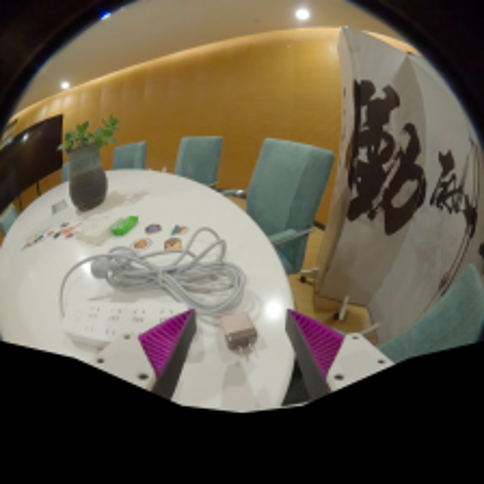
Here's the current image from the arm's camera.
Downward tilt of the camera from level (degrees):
33
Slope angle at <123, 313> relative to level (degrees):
2
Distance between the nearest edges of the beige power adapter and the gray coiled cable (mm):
16
